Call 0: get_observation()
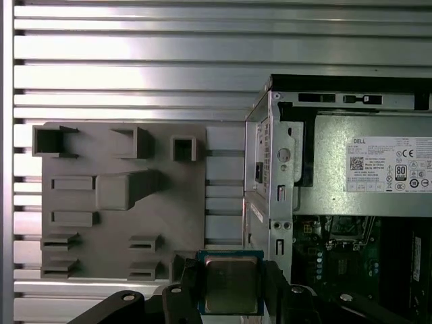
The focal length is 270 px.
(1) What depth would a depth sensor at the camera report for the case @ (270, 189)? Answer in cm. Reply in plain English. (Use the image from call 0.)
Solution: 19 centimeters, roughly.
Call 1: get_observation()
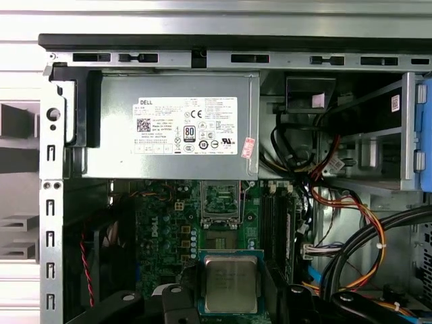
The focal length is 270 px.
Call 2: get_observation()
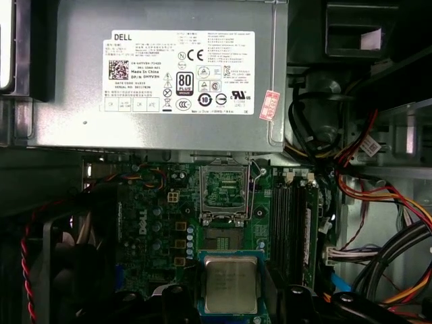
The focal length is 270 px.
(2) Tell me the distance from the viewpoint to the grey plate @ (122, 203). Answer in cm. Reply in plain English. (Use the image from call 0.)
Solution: I'd say 21 centimeters.
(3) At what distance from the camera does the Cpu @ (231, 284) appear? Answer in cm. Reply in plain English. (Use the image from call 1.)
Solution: The camera is 15 centimeters from the Cpu @ (231, 284).
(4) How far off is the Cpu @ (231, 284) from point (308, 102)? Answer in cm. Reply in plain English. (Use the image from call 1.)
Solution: Straight line: 14 centimeters.
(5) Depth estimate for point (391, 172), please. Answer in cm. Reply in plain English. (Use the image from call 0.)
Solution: The depth is 20 centimeters.
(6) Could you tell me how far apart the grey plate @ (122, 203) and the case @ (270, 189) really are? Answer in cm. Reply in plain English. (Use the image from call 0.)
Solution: The distance is about 12 centimeters.
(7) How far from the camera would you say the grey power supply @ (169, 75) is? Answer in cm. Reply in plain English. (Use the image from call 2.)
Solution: About 14 centimeters.
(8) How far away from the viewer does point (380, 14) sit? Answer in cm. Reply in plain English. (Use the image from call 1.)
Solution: Point (380, 14) sits about 35 centimeters away.
